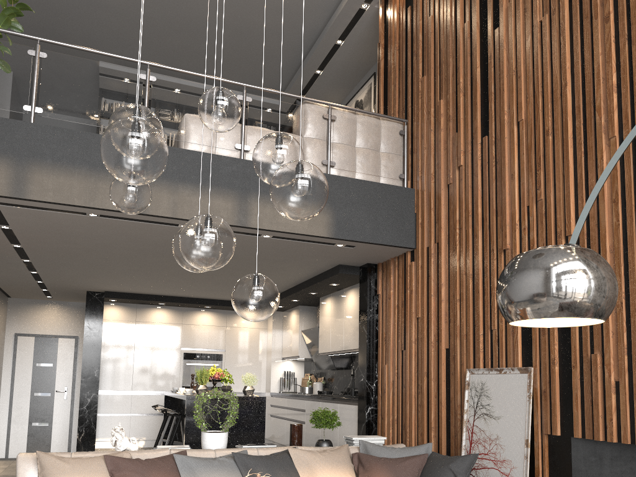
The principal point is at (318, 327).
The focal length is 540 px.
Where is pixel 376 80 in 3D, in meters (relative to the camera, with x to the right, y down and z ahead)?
(0.80, -3.40, 7.49)

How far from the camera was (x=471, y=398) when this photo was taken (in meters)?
4.31

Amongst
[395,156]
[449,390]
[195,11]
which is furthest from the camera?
[195,11]

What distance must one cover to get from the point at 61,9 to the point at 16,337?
5079 millimetres

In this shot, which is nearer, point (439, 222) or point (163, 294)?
point (439, 222)

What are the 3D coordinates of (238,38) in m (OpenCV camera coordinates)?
(-1.08, -3.92, 7.38)

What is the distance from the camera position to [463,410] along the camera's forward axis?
4.45m

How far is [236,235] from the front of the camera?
16.4 feet

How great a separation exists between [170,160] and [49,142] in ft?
2.95

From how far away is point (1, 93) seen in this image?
4.16 m

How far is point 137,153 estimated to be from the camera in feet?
6.17

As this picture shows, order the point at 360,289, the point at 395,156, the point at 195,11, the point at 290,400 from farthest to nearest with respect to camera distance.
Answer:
the point at 290,400 → the point at 195,11 → the point at 360,289 → the point at 395,156

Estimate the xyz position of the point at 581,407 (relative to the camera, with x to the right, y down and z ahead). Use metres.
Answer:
(1.64, 0.50, 3.40)

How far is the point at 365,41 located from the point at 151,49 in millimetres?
3038

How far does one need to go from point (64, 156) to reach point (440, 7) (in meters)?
3.70

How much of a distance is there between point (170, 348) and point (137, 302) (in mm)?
913

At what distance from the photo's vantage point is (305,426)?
24.9 ft

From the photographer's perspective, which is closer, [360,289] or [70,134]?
[70,134]

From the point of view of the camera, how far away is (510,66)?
4.15m

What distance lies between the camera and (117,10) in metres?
6.87

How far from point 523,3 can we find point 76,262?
5.14 m

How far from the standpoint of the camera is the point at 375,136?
535 cm

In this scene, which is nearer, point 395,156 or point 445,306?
point 445,306
